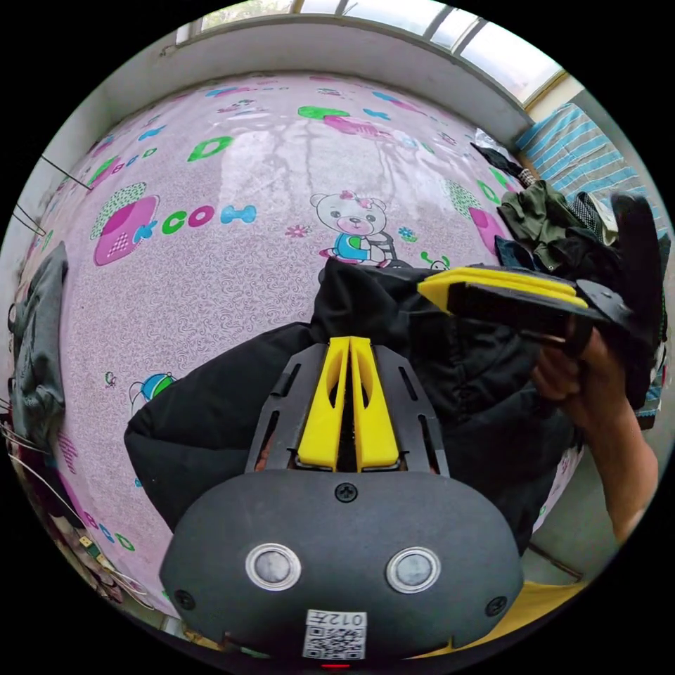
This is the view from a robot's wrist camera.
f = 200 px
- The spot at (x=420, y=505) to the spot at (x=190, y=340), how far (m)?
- 0.293 m.
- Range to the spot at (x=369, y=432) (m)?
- 0.069 m.
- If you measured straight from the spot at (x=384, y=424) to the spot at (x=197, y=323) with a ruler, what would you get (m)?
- 0.258 m.
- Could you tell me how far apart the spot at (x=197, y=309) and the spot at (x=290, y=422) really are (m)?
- 0.230 m.
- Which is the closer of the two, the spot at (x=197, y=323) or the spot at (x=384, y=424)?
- The spot at (x=384, y=424).
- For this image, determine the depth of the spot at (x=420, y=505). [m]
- 0.042 m.
